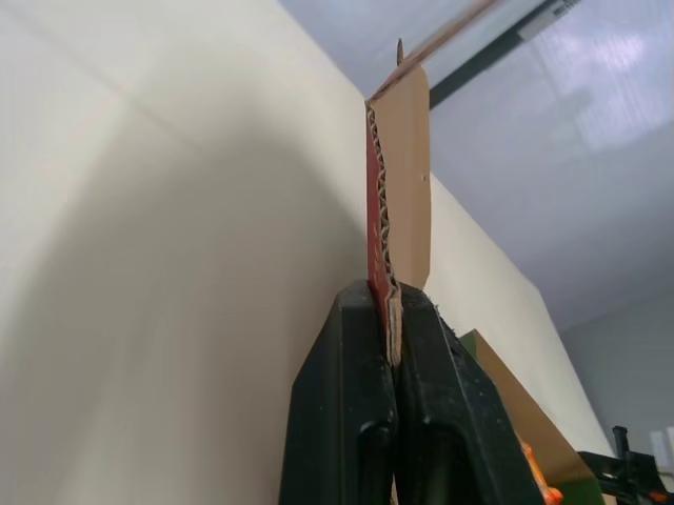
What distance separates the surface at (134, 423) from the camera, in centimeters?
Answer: Close to 14.6 centimeters.
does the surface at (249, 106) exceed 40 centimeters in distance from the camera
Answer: No
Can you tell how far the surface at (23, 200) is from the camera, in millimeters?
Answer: I'd say 156 millimeters.
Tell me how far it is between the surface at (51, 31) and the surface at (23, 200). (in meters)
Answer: I'd say 0.114 meters.
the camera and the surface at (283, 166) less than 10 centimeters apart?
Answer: No
